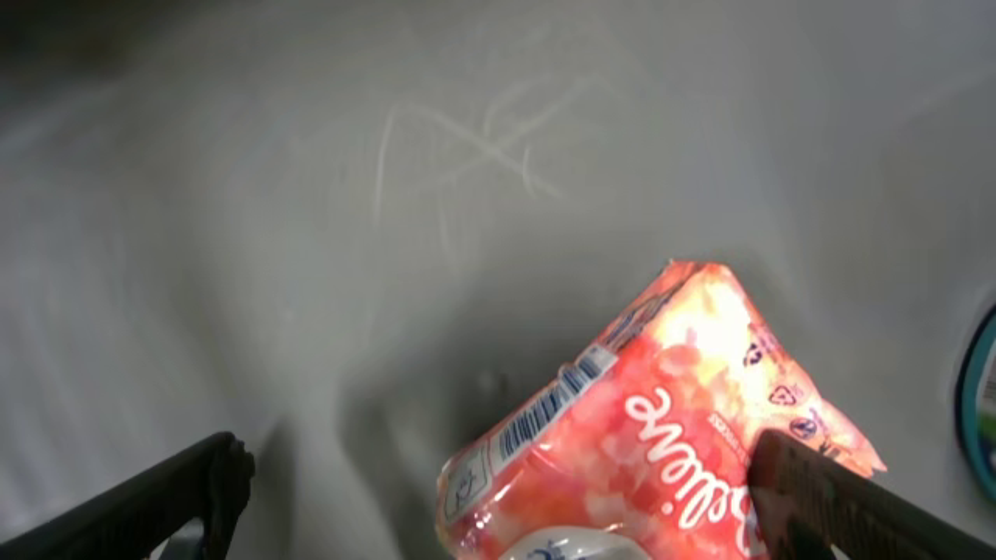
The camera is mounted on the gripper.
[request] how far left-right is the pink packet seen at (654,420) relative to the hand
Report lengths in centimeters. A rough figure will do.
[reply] 3 to the right
